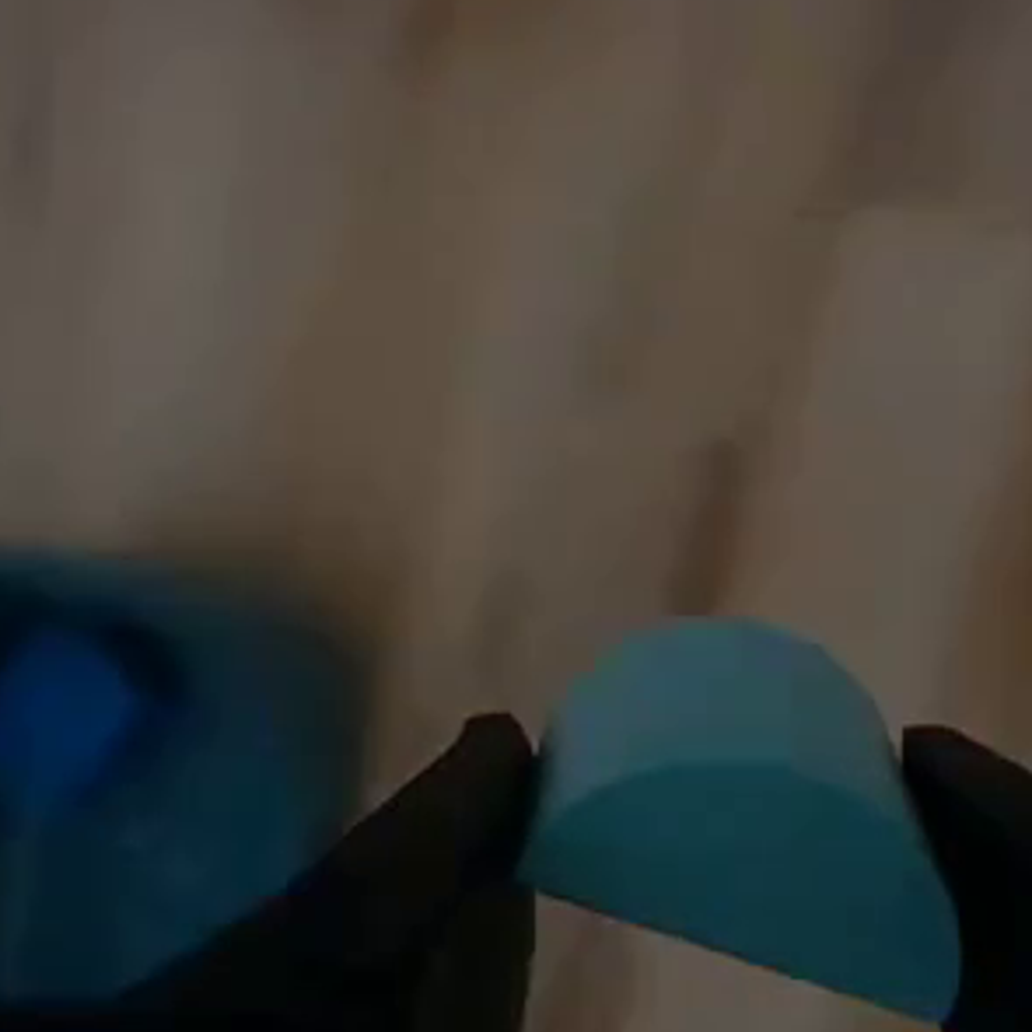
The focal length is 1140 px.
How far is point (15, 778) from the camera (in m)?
0.260
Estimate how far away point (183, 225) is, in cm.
25.5
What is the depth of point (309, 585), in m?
0.259
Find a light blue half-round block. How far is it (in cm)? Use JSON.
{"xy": [736, 813], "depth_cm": 8.2}
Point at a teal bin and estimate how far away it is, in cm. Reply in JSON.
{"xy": [61, 816], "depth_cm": 27.5}
